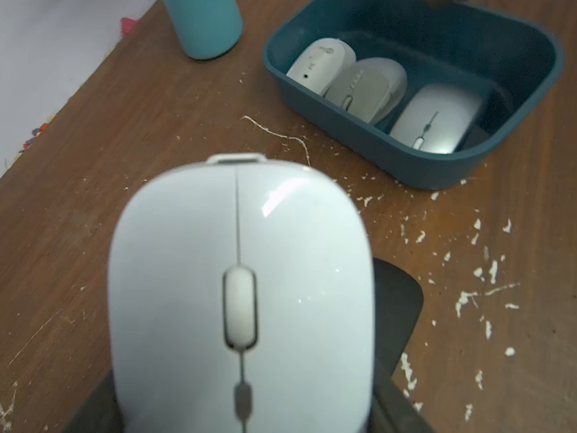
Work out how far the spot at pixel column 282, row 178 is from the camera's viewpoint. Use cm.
7.1 cm
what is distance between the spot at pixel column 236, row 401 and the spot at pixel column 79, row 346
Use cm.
31.9 cm
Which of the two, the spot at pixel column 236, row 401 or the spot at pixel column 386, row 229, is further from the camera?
The spot at pixel column 386, row 229
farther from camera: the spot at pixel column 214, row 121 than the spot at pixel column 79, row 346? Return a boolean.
True
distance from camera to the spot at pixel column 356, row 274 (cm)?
7.2 cm
